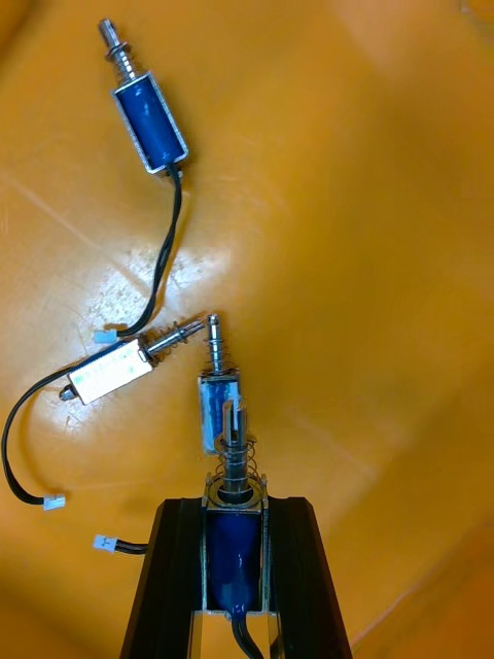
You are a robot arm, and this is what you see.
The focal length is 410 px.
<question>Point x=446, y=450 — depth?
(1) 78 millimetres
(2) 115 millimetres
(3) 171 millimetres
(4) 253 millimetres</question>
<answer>(3) 171 millimetres</answer>
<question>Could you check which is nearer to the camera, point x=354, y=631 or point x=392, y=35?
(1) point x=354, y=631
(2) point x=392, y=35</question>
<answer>(2) point x=392, y=35</answer>
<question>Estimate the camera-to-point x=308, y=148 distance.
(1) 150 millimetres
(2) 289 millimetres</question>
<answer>(1) 150 millimetres</answer>
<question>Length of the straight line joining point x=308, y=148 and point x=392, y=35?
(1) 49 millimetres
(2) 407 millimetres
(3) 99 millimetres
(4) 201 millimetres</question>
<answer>(1) 49 millimetres</answer>
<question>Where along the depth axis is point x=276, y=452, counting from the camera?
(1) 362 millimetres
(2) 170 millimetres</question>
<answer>(2) 170 millimetres</answer>
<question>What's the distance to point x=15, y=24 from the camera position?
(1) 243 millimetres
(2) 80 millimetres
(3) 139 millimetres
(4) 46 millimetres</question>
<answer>(3) 139 millimetres</answer>
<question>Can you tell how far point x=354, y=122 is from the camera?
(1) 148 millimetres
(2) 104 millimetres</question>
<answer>(1) 148 millimetres</answer>
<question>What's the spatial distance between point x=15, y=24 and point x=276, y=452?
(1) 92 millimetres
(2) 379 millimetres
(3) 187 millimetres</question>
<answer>(3) 187 millimetres</answer>
